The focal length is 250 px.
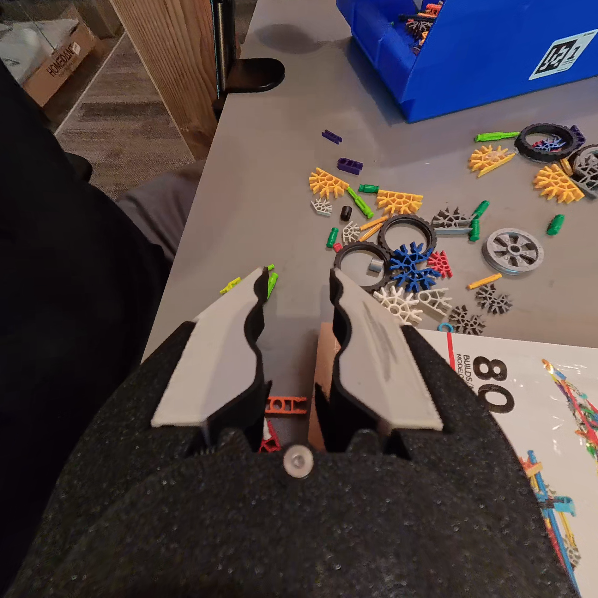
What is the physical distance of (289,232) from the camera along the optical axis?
221mm

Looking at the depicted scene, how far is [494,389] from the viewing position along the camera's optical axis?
14.9 cm

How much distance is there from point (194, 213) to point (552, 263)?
29.6 centimetres

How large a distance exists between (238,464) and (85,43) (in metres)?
2.773

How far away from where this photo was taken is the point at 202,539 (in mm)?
42

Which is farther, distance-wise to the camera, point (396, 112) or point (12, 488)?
point (396, 112)

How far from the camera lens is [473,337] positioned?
161mm

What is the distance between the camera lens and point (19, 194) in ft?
0.550

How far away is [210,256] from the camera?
21.9 centimetres

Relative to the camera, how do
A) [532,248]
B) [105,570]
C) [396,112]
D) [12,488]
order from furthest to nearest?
[396,112] > [532,248] > [12,488] > [105,570]

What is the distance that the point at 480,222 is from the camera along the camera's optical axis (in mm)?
207

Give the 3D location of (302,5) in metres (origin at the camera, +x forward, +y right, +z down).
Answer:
(0.371, 0.005, -0.429)

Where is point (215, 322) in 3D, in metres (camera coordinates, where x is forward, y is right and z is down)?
(0.095, -0.031, 0.008)

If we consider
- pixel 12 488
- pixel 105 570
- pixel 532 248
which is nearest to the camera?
pixel 105 570

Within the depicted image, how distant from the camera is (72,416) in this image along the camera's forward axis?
0.569ft

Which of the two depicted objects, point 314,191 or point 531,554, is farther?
point 314,191

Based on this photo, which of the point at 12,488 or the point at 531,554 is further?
the point at 12,488

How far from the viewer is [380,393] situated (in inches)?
2.74

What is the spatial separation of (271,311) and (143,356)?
0.100 m

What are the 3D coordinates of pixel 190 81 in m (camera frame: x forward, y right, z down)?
(0.577, -0.246, -0.494)

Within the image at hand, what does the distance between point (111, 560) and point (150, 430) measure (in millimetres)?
24

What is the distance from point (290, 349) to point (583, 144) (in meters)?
0.319
